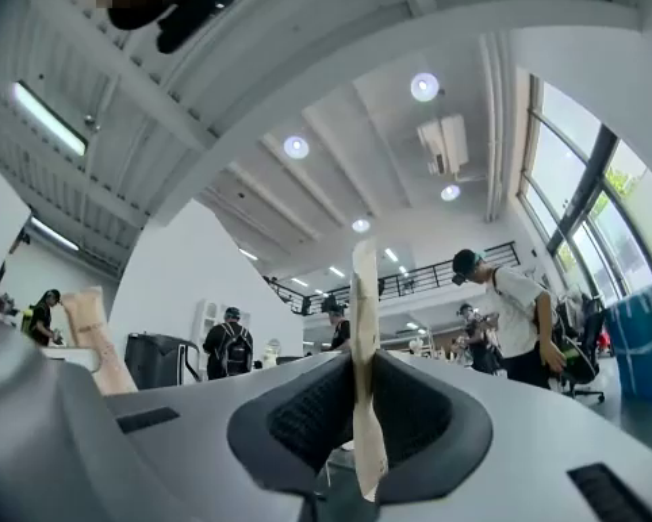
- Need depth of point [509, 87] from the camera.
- about 2005 mm
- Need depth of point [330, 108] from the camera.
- about 4173 mm
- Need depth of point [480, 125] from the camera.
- about 3503 mm
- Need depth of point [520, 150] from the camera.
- about 2856 mm
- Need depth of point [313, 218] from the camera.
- about 7719 mm
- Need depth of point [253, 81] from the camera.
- about 1220 mm
